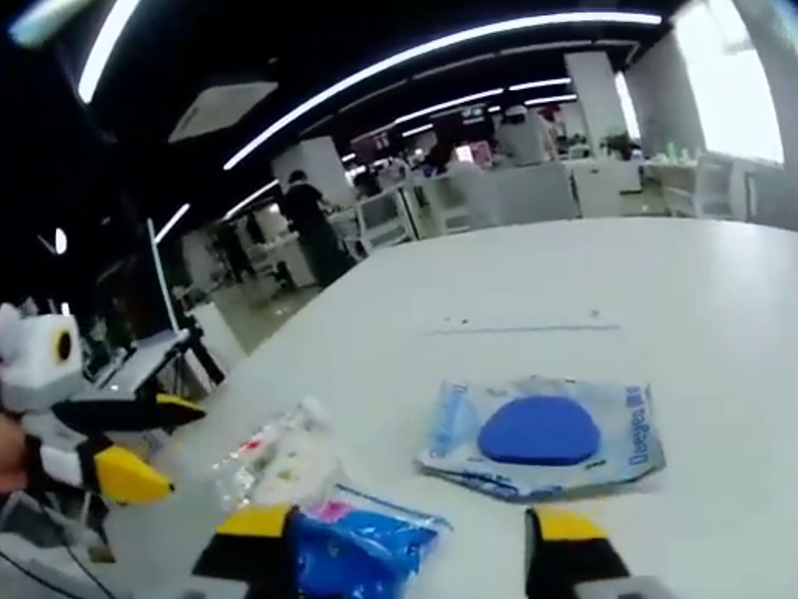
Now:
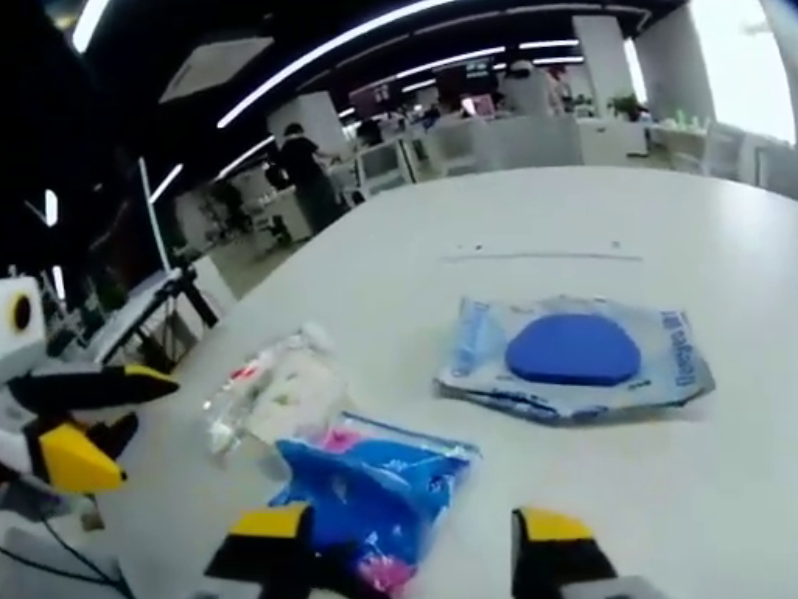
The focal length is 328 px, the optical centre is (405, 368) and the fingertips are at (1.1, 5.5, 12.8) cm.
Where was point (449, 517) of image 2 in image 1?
[419, 581]
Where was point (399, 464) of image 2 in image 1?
[381, 532]
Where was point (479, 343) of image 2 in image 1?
[456, 425]
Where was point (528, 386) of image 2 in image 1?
[495, 467]
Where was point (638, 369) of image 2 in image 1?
[597, 449]
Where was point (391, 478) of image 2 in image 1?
[375, 547]
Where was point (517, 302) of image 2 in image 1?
[492, 384]
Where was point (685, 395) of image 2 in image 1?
[637, 474]
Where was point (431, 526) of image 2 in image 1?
[404, 586]
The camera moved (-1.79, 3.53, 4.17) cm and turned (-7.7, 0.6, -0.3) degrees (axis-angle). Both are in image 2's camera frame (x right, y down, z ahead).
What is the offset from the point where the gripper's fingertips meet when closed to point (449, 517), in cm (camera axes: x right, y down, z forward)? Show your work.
Match in image 1: (419, 581)
Lens distortion: significant, but it mostly cancels in the depth
With the camera's turn undone = (419, 581) rotated by (7.7, -0.6, 0.3) degrees = (414, 523)
Parallax in x = 414 - 449 = -35 px
Pixels from centre = 414 - 405 = 9 px
Depth = (focal length * move right - pixels from centre * move ahead) / parallax = (328 * (-1.79) - 9 * 4.17) / (-35) = (-587.12 - 37.53) / (-35) = -624.65 / (-35) = 17.8 cm
Right of the camera ~ 2.6 cm
Down from the camera ~ 8.8 cm
From the fingertips = (right, down, depth) - fingertips = (2.6, 8.8, 17.8) - (1.1, 5.5, 12.8) = (1.5, 3.3, 5.0) cm
Between the fingers? no
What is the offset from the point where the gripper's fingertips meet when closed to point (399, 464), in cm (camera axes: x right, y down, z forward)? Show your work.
Match in image 1: (381, 532)
Lens distortion: small
With the camera's turn undone = (381, 532) rotated by (7.7, -0.6, 0.3) degrees = (378, 480)
Parallax in x = 378 - 399 = -21 px
Pixels from centre = 378 - 405 = -27 px
Depth = (focal length * move right - pixels from centre * move ahead) / parallax = (328 * (-1.79) - (-27) * 4.17) / (-21) = (-587.12 - (-112.59)) / (-21) = -474.53 / (-21) = 22.6 cm
Right of the camera ~ -0.5 cm
Down from the camera ~ 6.8 cm
From the fingertips = (right, down, depth) - fingertips = (-0.5, 6.8, 22.6) - (1.1, 5.5, 12.8) = (-1.6, 1.3, 9.8) cm
Between the fingers? no
